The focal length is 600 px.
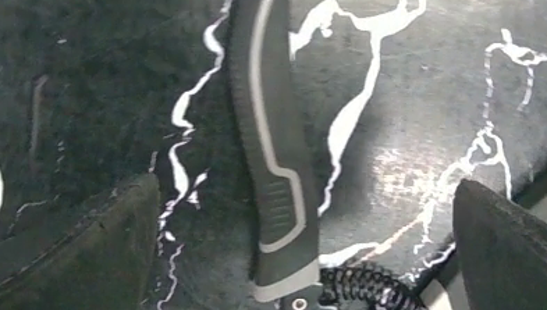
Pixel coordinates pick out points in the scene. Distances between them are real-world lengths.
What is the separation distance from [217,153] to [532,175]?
3.99 inches

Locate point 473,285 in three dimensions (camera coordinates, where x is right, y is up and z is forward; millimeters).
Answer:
(44, -28, 130)

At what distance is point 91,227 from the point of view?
0.358ft

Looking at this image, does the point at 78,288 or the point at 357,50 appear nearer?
the point at 78,288

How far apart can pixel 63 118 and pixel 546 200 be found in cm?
14.7

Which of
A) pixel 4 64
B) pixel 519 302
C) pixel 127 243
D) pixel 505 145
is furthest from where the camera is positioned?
pixel 505 145

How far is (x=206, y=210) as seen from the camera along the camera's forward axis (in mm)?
183

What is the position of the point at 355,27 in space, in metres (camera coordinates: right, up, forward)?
(0.024, 0.037, 0.172)

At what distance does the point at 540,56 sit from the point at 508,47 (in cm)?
1.1

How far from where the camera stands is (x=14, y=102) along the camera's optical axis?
0.169m

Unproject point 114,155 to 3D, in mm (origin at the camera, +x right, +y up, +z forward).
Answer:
(-45, 0, 176)

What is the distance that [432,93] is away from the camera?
7.09 inches

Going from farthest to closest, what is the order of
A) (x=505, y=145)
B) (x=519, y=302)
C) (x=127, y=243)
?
(x=505, y=145)
(x=127, y=243)
(x=519, y=302)

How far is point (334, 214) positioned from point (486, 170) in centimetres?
5.1

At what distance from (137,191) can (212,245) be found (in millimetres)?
54

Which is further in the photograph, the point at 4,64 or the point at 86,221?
the point at 4,64

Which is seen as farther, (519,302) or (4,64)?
(4,64)

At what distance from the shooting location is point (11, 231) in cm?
17.9

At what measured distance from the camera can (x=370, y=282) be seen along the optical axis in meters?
0.193

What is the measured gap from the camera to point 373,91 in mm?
178

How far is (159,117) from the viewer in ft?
0.571

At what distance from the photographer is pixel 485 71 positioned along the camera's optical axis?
180 millimetres
